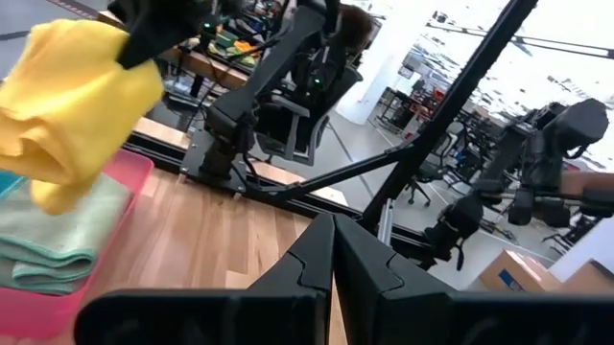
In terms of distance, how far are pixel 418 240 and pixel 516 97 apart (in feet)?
16.342

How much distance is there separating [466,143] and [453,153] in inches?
9.81

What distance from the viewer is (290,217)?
628mm

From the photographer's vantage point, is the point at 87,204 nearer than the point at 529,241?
Yes

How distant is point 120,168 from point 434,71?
16.986 ft

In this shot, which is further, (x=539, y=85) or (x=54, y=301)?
(x=539, y=85)

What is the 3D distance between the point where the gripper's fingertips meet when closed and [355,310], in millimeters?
38

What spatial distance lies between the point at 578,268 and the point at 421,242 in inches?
112.01

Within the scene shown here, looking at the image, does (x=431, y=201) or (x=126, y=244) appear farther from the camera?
(x=431, y=201)

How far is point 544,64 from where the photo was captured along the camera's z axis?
4376 millimetres

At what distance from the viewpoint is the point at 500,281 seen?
2.745 meters

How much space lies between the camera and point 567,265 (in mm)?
2737

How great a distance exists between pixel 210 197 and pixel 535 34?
547.5 centimetres

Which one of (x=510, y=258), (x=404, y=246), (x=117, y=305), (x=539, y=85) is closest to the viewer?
(x=117, y=305)

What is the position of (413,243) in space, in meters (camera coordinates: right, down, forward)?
(0.255, 0.169, 0.761)

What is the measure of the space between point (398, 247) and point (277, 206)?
32.5 cm

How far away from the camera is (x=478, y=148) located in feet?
15.556

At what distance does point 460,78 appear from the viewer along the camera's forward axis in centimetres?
57.0

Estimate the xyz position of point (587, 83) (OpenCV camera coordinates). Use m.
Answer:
(3.718, -1.219, 4.107)

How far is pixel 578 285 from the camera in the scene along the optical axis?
2.567m

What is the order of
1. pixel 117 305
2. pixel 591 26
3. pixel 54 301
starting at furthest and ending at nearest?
1. pixel 591 26
2. pixel 54 301
3. pixel 117 305

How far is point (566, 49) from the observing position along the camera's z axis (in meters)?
4.128

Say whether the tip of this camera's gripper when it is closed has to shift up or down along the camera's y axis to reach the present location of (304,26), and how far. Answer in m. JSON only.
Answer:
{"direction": "up", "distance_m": 0.269}

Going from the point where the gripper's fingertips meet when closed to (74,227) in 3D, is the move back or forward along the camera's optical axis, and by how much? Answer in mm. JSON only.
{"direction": "forward", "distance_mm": 218}

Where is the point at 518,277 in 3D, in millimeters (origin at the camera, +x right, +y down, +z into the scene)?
(1796, 880, 2639)

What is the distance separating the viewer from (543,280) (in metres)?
2.585

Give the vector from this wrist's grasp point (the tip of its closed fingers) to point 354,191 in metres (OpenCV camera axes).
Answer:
(0.440, 0.142, 2.992)
